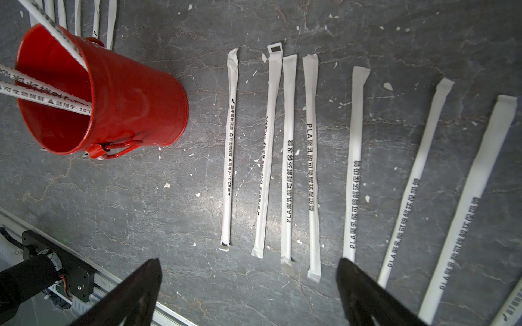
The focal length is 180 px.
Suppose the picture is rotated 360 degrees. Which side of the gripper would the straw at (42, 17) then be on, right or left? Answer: Left.
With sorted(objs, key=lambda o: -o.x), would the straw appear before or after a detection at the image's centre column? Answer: After.
